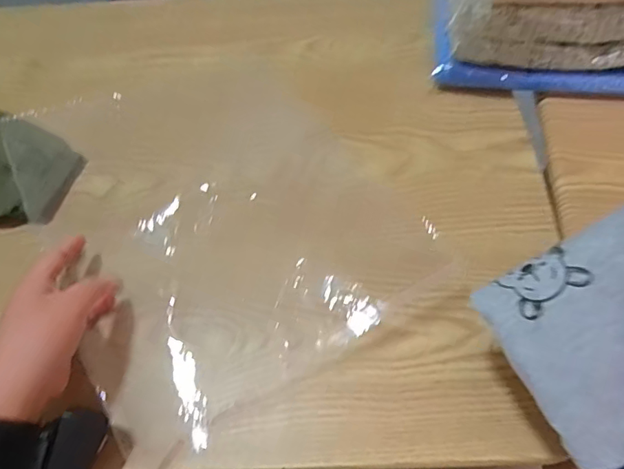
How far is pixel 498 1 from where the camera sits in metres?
0.461

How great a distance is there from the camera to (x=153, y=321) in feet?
1.350

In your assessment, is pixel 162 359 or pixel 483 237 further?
pixel 483 237

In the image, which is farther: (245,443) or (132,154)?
(132,154)

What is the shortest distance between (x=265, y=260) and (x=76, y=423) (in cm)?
19.0

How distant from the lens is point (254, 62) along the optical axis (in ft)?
2.000

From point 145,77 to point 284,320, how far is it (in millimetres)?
362

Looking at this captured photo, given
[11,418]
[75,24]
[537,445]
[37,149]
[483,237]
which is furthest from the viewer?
[75,24]

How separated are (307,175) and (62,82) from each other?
36.5 cm

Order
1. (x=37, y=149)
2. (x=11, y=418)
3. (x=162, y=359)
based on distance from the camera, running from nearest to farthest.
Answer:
1. (x=11, y=418)
2. (x=162, y=359)
3. (x=37, y=149)

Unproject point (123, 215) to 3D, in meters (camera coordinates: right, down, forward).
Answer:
(-0.181, -0.018, 0.471)

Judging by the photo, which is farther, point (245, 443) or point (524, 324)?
point (245, 443)

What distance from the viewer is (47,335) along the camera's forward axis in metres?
0.338

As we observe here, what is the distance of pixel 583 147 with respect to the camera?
0.479 meters

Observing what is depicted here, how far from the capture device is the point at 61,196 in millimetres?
483

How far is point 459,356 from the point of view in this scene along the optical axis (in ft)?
1.249

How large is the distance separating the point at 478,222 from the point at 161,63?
423 mm

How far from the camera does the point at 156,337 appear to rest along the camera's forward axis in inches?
15.92

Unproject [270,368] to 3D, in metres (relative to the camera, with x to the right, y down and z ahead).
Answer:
(-0.033, 0.106, 0.385)

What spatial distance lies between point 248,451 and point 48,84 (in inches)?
20.61

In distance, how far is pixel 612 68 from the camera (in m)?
0.486

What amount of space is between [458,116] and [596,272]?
11.09 inches

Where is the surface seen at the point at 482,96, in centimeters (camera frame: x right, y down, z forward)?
(18.6, -15.1, 53.3)
